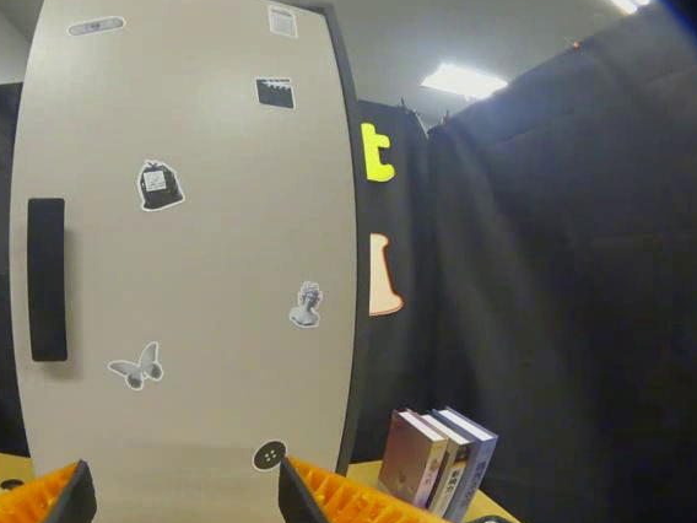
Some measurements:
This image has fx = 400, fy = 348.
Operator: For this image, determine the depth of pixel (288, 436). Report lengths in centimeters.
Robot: 38.5 cm from the camera.
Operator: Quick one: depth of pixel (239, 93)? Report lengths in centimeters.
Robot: About 36.3 cm from the camera.
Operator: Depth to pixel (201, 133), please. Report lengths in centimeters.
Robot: Around 33.3 cm.
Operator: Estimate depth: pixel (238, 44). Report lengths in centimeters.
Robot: I'd say 36.7 cm.
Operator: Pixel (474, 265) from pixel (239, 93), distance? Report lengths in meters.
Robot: roughly 1.203 m
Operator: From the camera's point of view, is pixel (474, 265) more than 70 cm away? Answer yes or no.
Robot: Yes
